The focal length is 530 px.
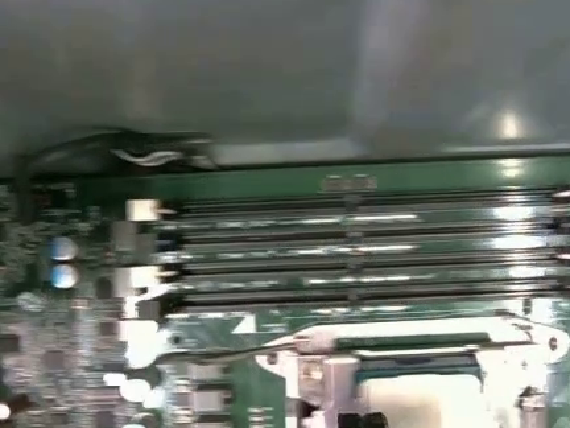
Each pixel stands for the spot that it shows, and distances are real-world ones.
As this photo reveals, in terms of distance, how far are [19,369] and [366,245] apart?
12.6 centimetres

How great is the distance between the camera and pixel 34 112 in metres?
0.116

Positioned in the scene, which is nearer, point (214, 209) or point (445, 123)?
point (445, 123)

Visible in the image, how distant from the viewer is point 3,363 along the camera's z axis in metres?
0.184

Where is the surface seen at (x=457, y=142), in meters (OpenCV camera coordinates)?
(0.052, -0.022, 0.155)

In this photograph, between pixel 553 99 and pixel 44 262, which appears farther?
pixel 44 262

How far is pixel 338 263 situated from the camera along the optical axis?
0.570ft

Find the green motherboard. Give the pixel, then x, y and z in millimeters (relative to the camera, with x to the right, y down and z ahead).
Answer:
(62, 309), at (-75, 33, 183)

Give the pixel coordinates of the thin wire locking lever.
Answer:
(257, 349)

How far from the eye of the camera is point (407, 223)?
0.566 ft

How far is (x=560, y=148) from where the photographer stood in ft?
0.544

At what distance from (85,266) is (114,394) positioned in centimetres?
4.5

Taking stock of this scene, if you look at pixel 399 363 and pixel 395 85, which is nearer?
pixel 395 85

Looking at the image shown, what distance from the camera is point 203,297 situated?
17.7cm

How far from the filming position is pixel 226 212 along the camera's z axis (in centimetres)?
17.8

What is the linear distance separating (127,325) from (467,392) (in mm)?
115

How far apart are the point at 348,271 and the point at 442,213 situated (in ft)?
0.121

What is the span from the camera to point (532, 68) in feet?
0.294

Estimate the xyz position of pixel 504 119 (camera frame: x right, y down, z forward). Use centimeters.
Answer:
(5.5, -2.4, 12.8)
